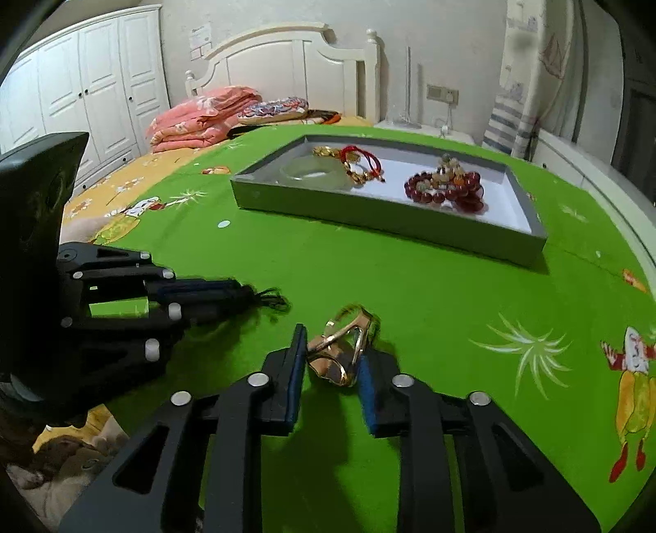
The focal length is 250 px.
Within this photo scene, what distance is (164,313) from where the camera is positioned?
0.359ft

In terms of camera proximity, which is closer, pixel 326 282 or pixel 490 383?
pixel 490 383

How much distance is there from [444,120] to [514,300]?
1388mm

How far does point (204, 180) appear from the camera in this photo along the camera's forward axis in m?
0.32

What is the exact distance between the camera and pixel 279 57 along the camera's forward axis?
114.4 centimetres

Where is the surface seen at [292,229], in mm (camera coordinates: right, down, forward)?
(-32, -36, 216)

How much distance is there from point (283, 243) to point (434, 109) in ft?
4.56

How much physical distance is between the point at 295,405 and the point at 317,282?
10.6 cm

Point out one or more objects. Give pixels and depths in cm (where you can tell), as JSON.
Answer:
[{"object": "pale green bangle", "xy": [311, 172]}, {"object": "shallow grey tray", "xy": [389, 217], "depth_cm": 19.2}]

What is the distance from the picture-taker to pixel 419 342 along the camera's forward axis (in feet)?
0.44

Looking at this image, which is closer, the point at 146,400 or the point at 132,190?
the point at 146,400

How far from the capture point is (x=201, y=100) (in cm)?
108.5

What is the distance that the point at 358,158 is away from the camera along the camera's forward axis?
0.28m

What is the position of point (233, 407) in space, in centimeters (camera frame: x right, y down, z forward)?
(-2.8, 3.9, 6.1)

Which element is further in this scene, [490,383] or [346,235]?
[346,235]

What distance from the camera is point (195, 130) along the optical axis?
44.58 inches

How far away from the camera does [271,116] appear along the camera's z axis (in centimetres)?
101.8

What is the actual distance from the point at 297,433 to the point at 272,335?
0.06 meters
